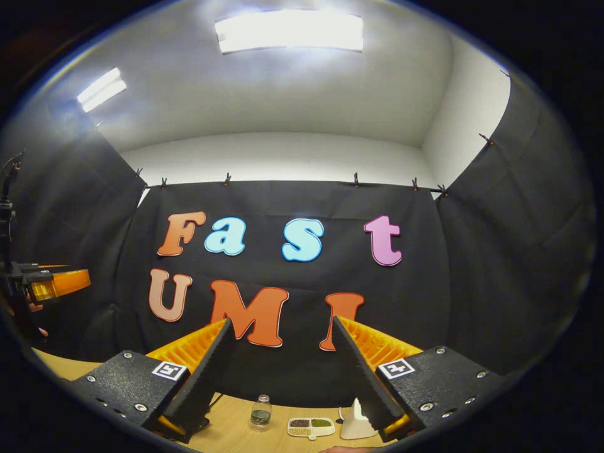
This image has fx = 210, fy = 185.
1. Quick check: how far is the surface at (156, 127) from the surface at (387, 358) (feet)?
9.8 ft
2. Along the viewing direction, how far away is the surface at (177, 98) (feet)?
4.8 ft
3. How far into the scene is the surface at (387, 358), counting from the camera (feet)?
0.3 ft
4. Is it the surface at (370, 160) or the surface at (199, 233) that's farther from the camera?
the surface at (370, 160)
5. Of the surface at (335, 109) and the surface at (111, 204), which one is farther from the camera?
the surface at (335, 109)
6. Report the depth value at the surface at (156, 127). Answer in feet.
5.9 ft
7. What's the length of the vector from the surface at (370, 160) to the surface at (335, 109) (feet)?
2.6 ft
